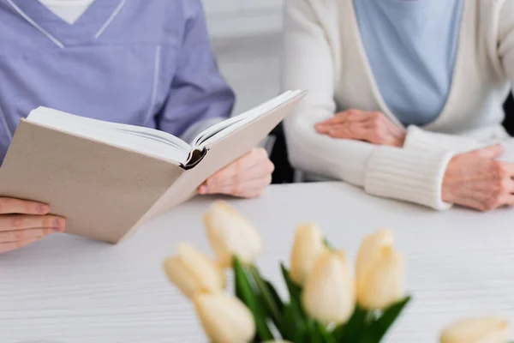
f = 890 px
Tell me the width of the tulip bud at pixel (330, 289) in the real world. I need it in centimetres.
Answer: 4
What's the end-to-end length of the ribbed cardigan cuff at pixel (408, 175) (centimetres)?
Answer: 10
Measure the ribbed cardigan cuff at pixel (408, 175) to the green leaf at pixel (251, 300), straight line. I need it in centimetres.
Answer: 55
Which is closer to the camera if you compare the white book page at pixel (116, 135) and the green leaf at pixel (251, 300)?
Answer: green leaf
